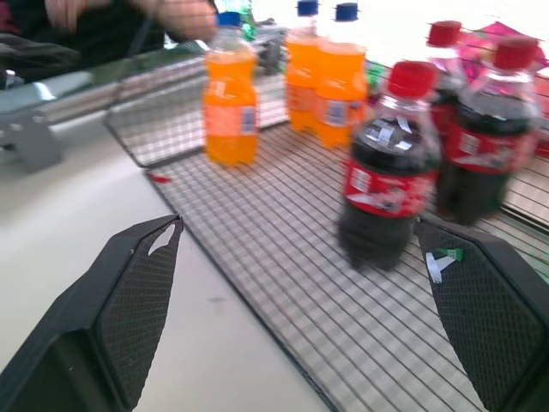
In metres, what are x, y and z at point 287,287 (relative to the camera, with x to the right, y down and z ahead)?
(0.014, 0.066, 0.272)

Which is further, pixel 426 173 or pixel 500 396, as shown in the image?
pixel 426 173

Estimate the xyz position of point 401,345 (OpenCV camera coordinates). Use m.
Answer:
(0.091, 0.096, 0.231)

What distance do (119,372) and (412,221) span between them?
0.225m

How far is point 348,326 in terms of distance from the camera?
243 millimetres

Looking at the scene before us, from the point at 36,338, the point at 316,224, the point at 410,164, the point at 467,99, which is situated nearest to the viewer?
the point at 36,338

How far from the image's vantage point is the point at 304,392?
0.683 feet

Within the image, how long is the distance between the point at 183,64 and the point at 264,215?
310 mm

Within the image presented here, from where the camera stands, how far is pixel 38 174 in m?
0.421

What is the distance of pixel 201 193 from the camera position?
37.9 cm

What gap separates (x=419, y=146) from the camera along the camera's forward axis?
215mm

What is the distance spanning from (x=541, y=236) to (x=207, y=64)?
14.43 inches

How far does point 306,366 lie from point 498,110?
230 mm

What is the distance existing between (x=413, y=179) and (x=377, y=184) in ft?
0.075

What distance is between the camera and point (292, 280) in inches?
10.94

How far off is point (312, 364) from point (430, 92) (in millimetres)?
188

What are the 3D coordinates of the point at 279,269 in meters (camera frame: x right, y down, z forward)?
(0.007, 0.054, 0.287)

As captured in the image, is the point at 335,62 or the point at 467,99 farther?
the point at 335,62

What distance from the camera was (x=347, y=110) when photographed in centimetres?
39.4

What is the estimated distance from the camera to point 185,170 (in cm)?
41.9

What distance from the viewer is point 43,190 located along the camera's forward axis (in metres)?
0.395

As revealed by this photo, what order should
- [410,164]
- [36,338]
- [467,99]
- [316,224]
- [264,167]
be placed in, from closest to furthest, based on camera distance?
[36,338], [410,164], [467,99], [316,224], [264,167]

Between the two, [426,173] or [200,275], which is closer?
[426,173]
